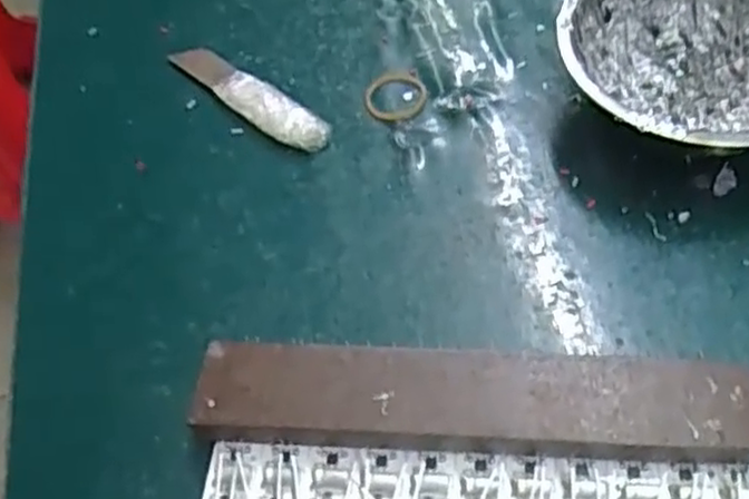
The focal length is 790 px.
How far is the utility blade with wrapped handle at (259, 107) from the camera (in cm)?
38.3
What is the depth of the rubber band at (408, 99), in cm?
37.9
